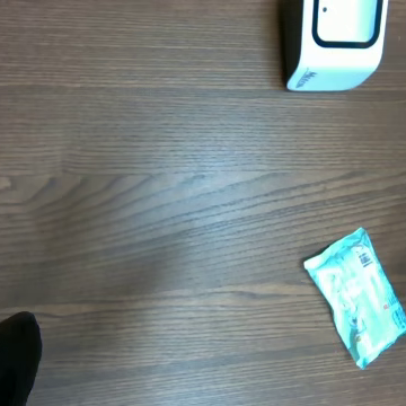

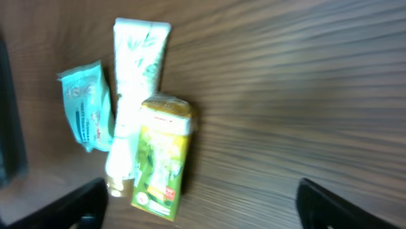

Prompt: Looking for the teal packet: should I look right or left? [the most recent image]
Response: Left

